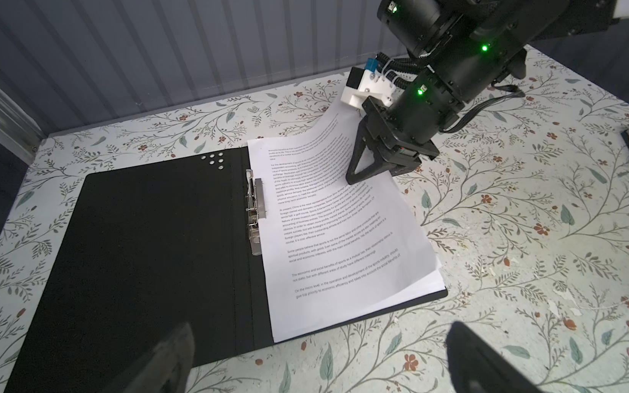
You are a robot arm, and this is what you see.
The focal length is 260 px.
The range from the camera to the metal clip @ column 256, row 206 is 37.9 centimeters.
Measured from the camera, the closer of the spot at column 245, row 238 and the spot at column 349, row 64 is the spot at column 245, row 238.
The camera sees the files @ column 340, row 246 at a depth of 34.5 centimeters.
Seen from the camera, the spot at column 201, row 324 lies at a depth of 30.1 centimeters.
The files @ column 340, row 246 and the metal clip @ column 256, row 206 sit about 13.4 centimeters from each other.
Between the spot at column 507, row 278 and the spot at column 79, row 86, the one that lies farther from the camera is the spot at column 79, row 86.
